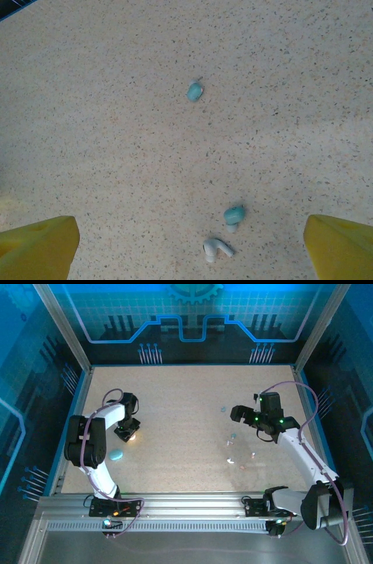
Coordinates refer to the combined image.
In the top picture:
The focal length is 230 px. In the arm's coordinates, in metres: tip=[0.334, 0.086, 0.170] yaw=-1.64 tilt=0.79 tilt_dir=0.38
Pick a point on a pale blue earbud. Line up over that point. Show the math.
Pale blue earbud: pixel (234, 215)
Spot straight below the gripper: (252, 209)
Error right in the picture ~ -0.017 m
Error up in the picture ~ -0.006 m
Picture right, in the arm's axes = (cos(yaw), sin(yaw)) = (cos(-1.64), sin(-1.64)) = (-0.069, -0.998)
Picture up, in the arm's axes = (-sin(yaw), cos(yaw)) = (0.998, -0.069)
Move = error right * picture right + error up * picture up = -0.017 * (-0.069, -0.998) + (-0.006) * (0.998, -0.069) = (-0.005, 0.017) m
Goal = tip + move = (0.334, 0.086) + (-0.005, 0.017) = (0.329, 0.103) m
Length of the move = sqrt((-0.005)**2 + 0.017**2) = 0.018 m
Lined up already (within 0.02 m)? 0.018 < 0.02, so yes
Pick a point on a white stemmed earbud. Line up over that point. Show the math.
White stemmed earbud: pixel (211, 247)
Spot straight below the gripper: (252, 209)
Error right in the picture ~ -0.042 m
Error up in the picture ~ -0.038 m
Picture right, in the arm's axes = (cos(yaw), sin(yaw)) = (cos(-1.64), sin(-1.64)) = (-0.069, -0.998)
Picture up, in the arm's axes = (-sin(yaw), cos(yaw)) = (0.998, -0.069)
Move = error right * picture right + error up * picture up = -0.042 * (-0.069, -0.998) + (-0.038) * (0.998, -0.069) = (-0.035, 0.045) m
Goal = tip + move = (0.334, 0.086) + (-0.035, 0.045) = (0.299, 0.131) m
Length of the move = sqrt((-0.035)**2 + 0.045**2) = 0.057 m
Lined up already (within 0.02 m)? 0.057 >= 0.02, so no
